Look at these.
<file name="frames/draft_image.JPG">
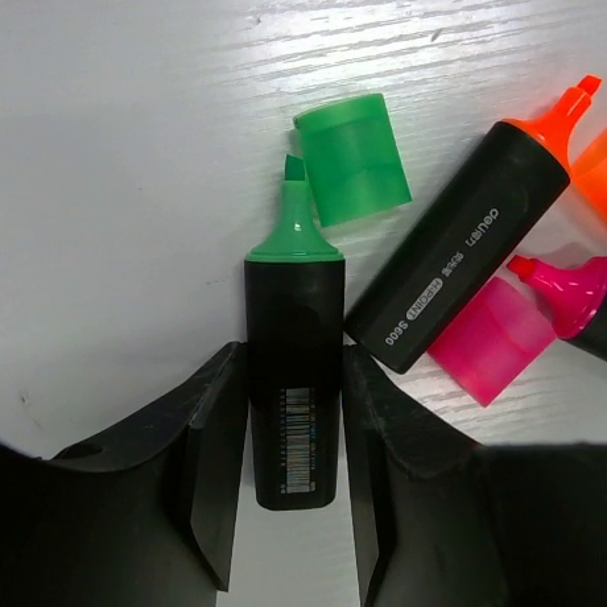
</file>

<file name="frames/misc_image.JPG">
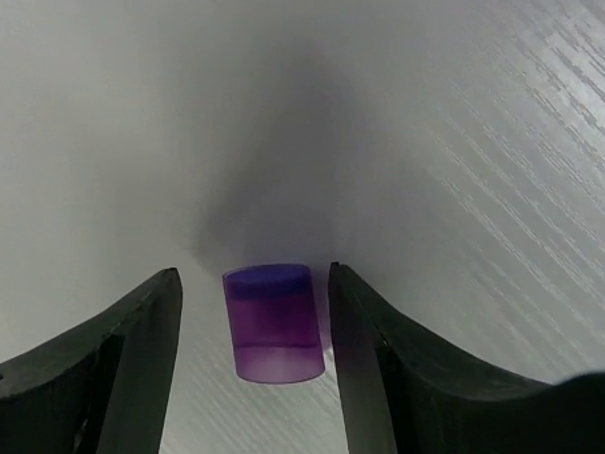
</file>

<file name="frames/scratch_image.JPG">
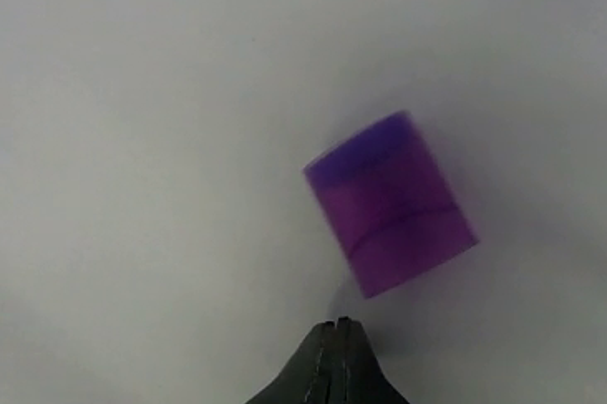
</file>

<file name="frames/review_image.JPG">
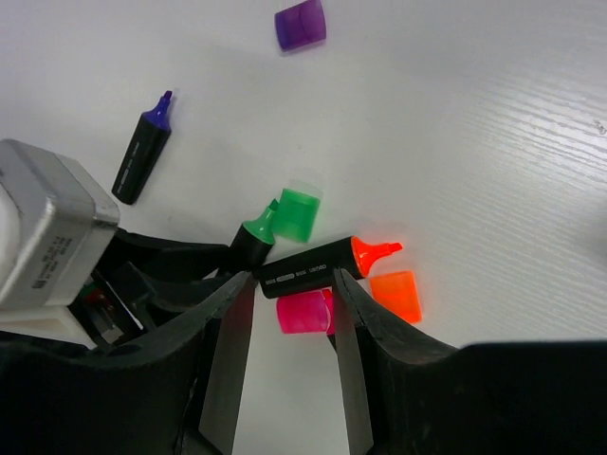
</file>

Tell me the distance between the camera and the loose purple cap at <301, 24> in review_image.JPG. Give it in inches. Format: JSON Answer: {"result_in": 9.3}
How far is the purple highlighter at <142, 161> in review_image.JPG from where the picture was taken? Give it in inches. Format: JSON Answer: {"result_in": 11.7}
